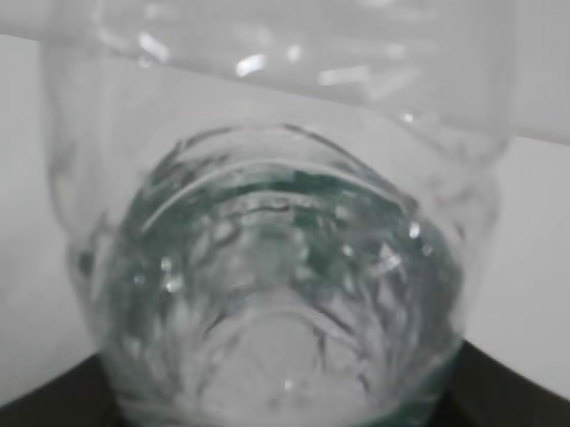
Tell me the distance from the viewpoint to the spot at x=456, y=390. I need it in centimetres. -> about 6.7 centimeters
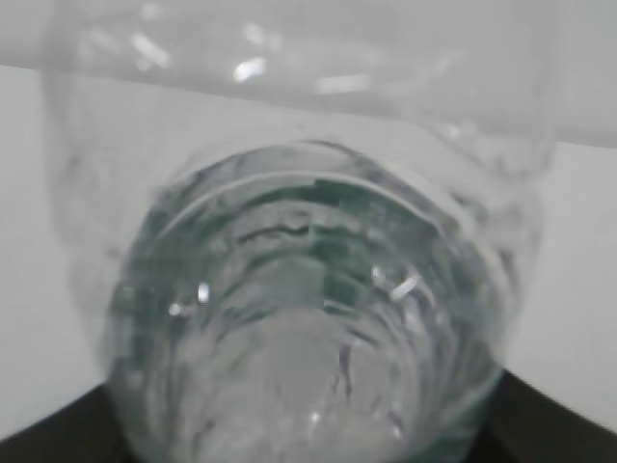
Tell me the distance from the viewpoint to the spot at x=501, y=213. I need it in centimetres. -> about 26.3 centimeters
